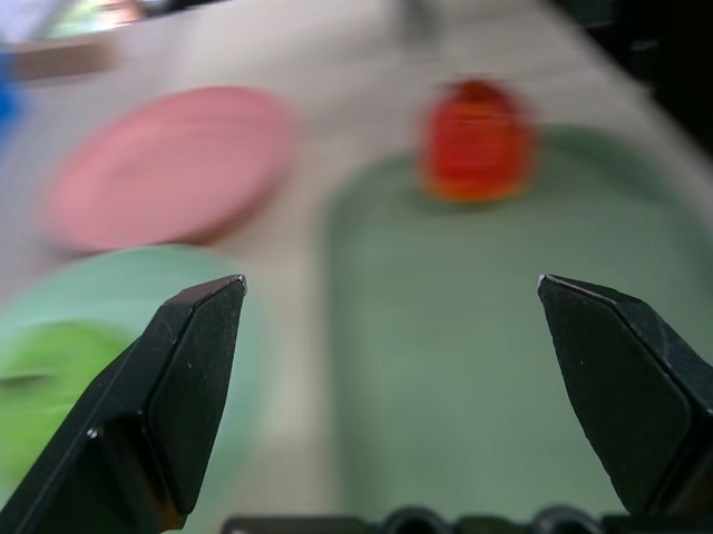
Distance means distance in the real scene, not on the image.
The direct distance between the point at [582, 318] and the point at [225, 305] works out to 71 millimetres.
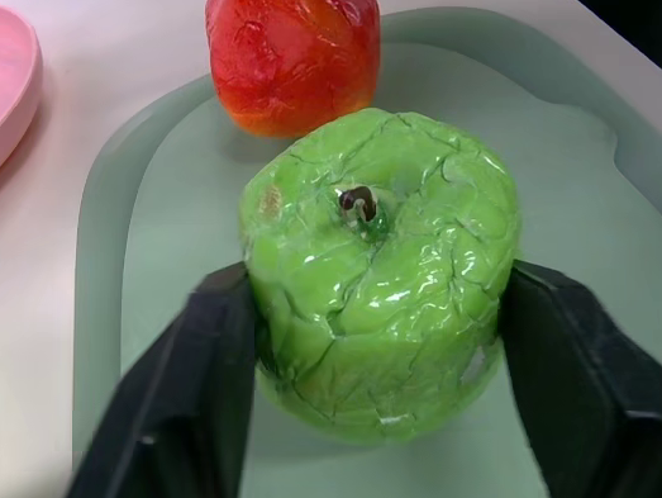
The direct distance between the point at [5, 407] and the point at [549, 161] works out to 189 millimetres.
